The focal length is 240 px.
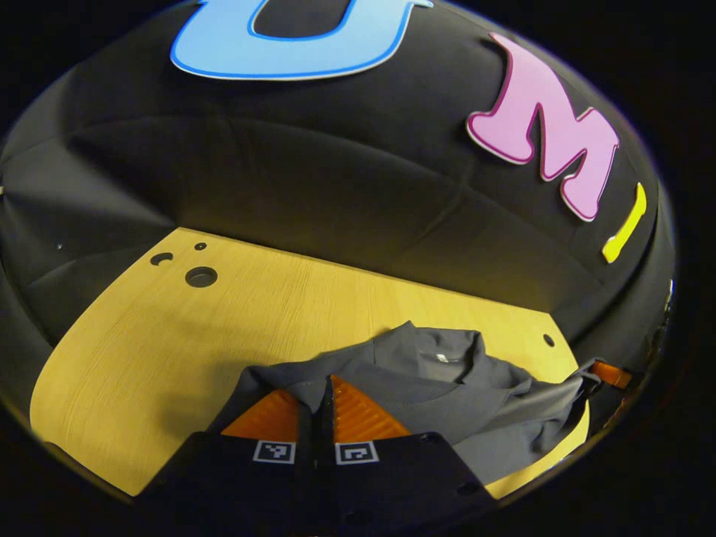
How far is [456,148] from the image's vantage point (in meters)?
0.253

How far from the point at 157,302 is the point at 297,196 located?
0.270 m

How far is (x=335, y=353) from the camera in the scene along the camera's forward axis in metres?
0.275

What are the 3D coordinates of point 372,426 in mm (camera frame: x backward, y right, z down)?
(-81, 10, 76)

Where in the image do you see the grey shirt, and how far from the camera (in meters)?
(438, 388), 0.254 meters

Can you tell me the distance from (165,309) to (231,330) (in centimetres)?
10.6

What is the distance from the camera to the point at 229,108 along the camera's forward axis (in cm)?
19.6

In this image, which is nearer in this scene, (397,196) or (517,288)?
(397,196)

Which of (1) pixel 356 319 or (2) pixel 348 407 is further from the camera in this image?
(1) pixel 356 319

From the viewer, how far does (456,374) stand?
0.987 feet

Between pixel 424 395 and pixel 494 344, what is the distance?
248 mm

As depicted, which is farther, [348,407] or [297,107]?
[297,107]

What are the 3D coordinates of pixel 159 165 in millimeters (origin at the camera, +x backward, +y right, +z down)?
(-241, -298, -189)

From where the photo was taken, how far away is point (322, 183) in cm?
29.9

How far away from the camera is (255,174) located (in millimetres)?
284

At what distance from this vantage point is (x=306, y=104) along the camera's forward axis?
0.207 metres

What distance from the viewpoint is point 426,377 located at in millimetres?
283

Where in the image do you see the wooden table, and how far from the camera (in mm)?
(154, 350), 188 mm

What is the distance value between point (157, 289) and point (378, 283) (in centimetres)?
38.0
